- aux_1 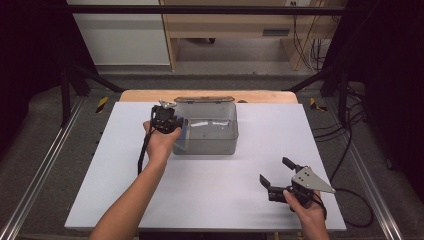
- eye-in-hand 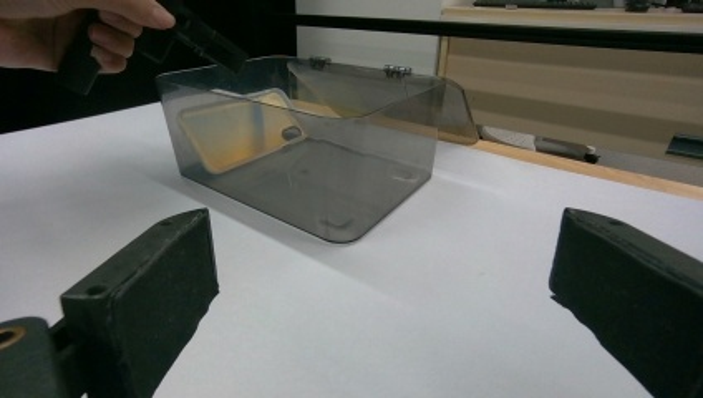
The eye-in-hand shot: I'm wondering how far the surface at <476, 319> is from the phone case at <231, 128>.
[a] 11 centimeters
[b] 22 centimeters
b
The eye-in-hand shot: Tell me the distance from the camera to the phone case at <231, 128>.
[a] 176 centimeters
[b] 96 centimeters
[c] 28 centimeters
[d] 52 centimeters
c
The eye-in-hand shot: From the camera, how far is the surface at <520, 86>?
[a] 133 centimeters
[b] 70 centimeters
a
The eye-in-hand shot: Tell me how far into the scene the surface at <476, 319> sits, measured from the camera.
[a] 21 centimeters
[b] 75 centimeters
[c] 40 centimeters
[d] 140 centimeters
a
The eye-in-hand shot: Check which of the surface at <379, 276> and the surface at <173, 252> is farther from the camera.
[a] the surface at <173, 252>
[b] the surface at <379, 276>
b
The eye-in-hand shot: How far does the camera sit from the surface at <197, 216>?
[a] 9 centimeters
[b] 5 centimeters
a
